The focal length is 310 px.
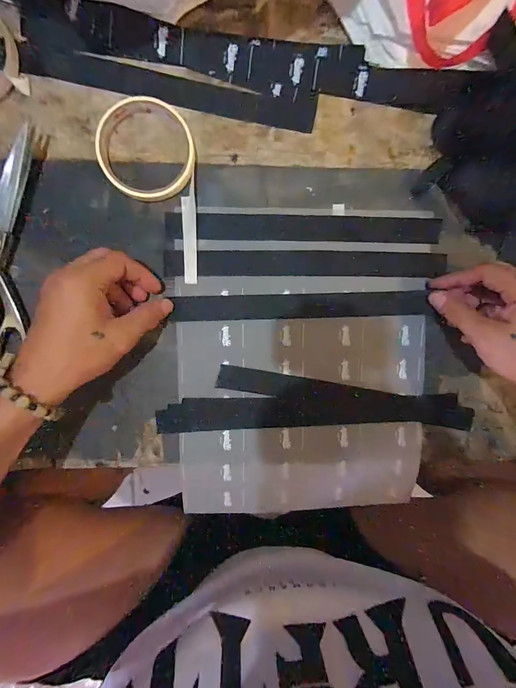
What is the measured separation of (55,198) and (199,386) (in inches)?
8.88

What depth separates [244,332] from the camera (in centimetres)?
32.2

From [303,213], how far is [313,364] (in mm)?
154

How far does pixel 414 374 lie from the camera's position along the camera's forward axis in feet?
1.095

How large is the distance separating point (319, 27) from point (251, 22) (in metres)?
0.064

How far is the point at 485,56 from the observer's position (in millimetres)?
283

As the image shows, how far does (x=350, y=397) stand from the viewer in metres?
0.331

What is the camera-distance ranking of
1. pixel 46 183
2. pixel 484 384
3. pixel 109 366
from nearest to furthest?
pixel 109 366 < pixel 46 183 < pixel 484 384

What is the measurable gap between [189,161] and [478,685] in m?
0.444

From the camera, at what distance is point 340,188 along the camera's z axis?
312 mm

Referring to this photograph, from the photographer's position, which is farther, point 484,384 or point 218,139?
point 484,384

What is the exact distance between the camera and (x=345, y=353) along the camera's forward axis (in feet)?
1.077

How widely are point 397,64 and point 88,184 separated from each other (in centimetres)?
30.9

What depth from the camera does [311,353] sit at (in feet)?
1.074

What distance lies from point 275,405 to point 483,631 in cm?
22.6

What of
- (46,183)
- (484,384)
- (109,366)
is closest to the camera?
(109,366)

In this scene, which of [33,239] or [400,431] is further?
[400,431]

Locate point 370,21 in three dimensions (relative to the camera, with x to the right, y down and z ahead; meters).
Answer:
(0.100, -0.288, 0.279)

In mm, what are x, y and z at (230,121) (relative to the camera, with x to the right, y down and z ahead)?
(-27, -213, 298)

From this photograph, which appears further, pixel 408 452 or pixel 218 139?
pixel 408 452

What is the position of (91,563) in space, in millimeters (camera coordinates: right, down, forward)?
(-181, 239, 340)

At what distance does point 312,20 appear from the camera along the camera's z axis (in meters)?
0.290

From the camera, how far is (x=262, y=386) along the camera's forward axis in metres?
0.326
